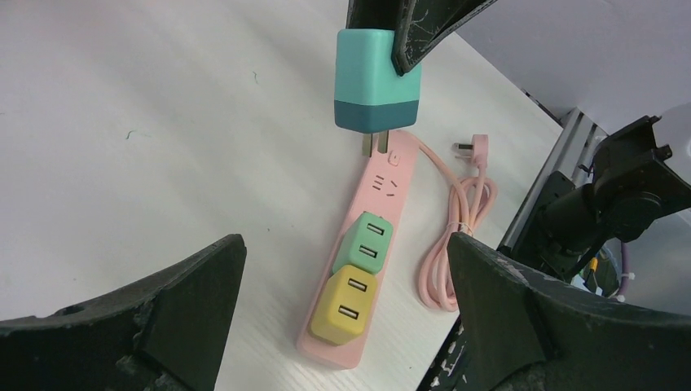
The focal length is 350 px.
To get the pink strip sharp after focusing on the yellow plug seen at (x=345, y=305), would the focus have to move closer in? No.
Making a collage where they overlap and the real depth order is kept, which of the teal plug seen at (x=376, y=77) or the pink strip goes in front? The teal plug.
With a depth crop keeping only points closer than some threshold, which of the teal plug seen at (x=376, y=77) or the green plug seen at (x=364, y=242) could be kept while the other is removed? The teal plug.
